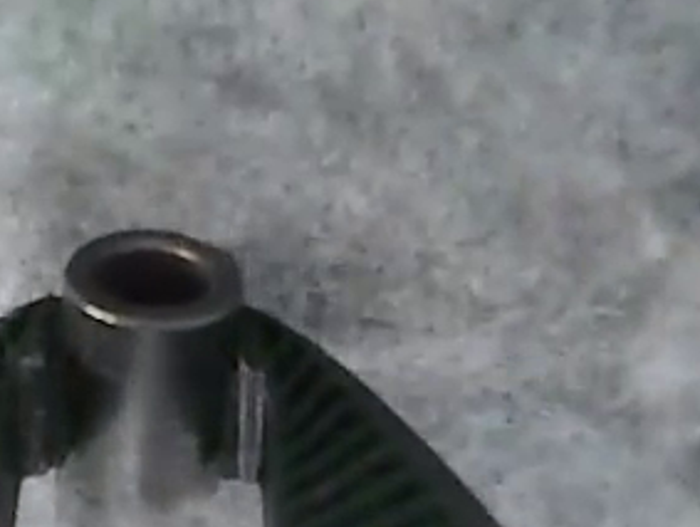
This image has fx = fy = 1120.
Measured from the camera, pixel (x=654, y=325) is 129 millimetres away.
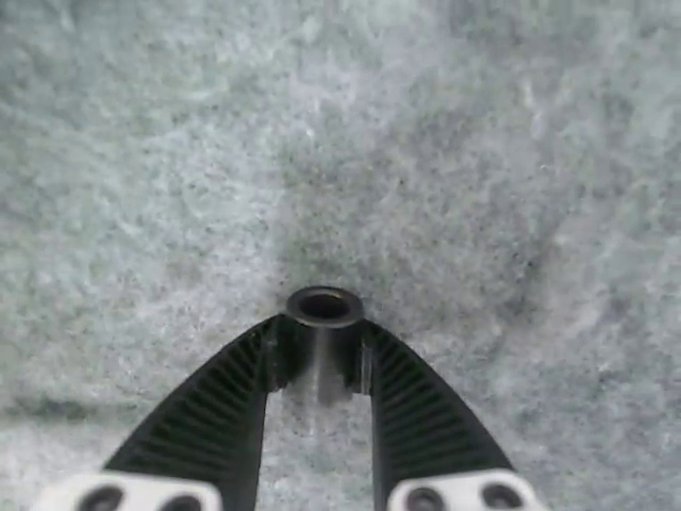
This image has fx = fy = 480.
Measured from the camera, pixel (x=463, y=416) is 91 millimetres away.
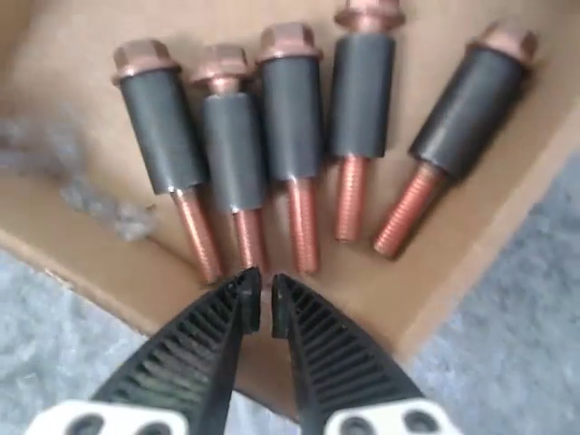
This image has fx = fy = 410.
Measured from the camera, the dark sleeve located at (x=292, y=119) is 135 millimetres away.
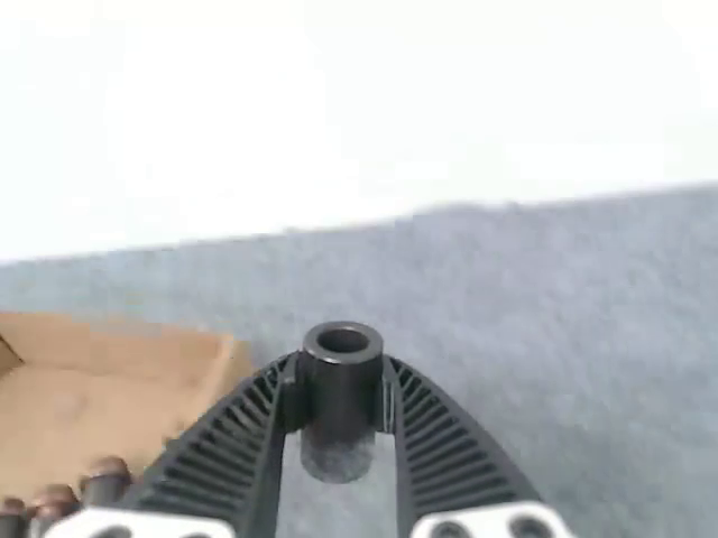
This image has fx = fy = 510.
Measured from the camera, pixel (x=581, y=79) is 364 millimetres away.
